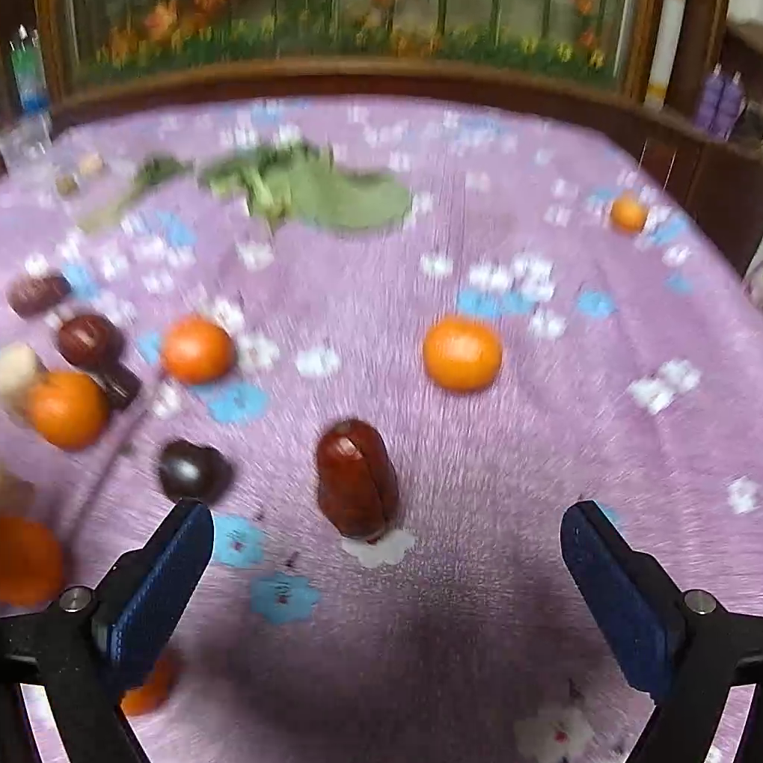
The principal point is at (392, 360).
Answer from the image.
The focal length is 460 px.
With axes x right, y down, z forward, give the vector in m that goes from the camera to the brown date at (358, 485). [-0.009, 0.033, 0.137]
